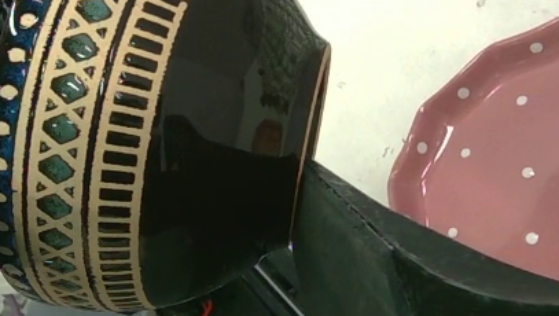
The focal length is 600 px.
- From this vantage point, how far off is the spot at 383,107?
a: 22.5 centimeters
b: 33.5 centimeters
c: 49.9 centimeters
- c: 49.9 centimeters
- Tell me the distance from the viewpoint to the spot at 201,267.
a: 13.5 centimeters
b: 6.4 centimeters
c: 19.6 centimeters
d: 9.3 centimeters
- a: 13.5 centimeters
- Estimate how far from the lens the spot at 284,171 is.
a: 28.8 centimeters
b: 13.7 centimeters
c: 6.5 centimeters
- b: 13.7 centimeters
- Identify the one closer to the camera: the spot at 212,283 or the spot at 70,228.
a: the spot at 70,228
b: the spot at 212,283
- a: the spot at 70,228
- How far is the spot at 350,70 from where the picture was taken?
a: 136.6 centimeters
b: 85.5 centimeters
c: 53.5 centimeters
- c: 53.5 centimeters
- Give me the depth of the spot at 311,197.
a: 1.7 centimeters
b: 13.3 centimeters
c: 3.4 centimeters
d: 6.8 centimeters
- b: 13.3 centimeters
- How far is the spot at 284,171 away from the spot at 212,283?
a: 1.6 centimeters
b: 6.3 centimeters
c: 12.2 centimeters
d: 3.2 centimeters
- d: 3.2 centimeters
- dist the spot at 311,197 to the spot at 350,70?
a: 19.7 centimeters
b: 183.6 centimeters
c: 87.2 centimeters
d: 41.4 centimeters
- d: 41.4 centimeters
